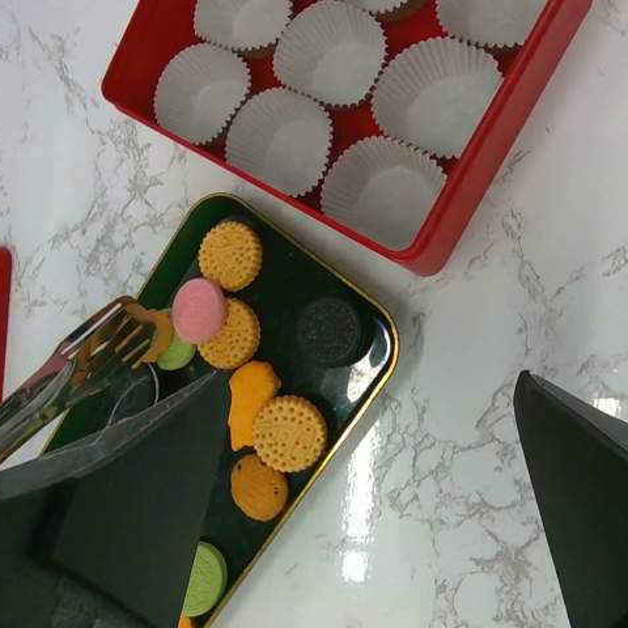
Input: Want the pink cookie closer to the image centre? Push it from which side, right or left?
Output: left
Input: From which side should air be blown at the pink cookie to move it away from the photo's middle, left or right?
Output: right
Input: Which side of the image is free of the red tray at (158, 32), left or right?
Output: right
